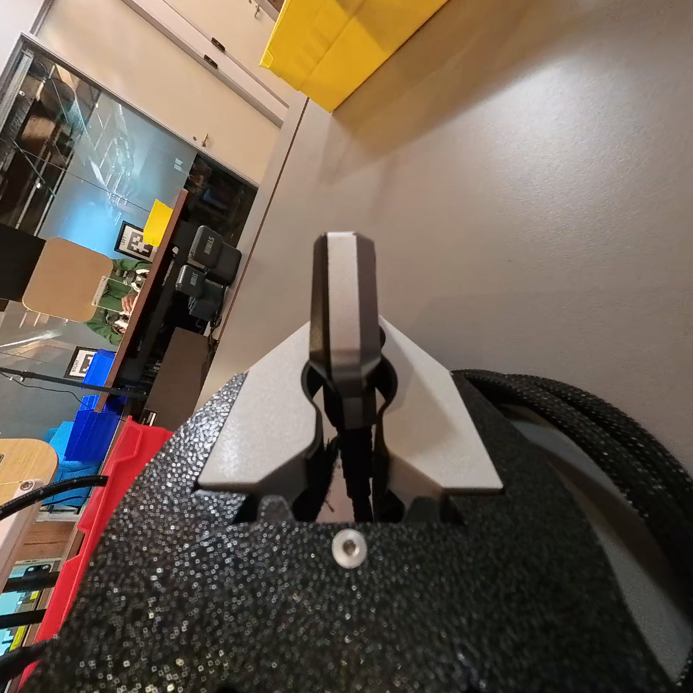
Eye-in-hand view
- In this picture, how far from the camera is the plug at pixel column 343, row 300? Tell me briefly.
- I'd say 7.2 centimeters.
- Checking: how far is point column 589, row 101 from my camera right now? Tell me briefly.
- Roughly 12.5 centimeters.
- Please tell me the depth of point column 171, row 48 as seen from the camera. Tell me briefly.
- 325.1 centimeters.
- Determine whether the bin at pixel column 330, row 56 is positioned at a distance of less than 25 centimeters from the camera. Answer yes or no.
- No.
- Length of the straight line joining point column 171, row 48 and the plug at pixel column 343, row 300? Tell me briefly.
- Roughly 499.5 centimeters in a straight line.
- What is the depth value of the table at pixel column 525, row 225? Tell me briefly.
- 13.1 centimeters, roughly.
